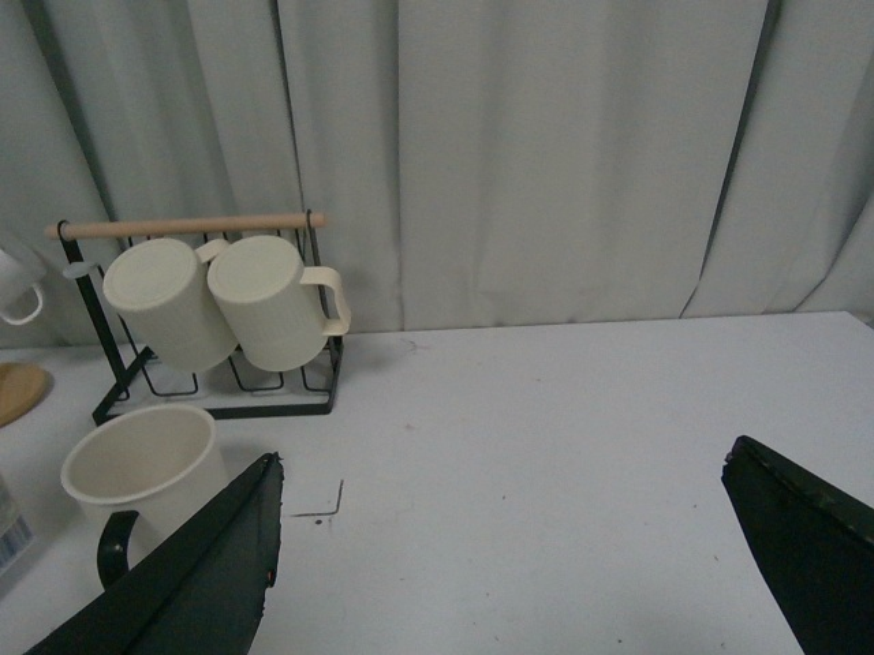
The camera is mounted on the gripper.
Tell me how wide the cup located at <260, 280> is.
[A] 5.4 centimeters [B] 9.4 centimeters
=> [B] 9.4 centimeters
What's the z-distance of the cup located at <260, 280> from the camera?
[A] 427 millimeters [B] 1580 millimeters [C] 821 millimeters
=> [A] 427 millimeters
